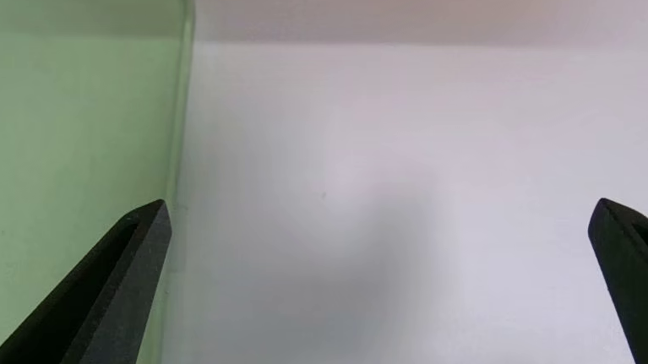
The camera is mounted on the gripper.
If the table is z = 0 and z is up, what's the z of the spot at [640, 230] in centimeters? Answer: 14.5 cm
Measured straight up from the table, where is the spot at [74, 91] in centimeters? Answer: 0.0 cm
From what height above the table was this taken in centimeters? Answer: 24.5 cm
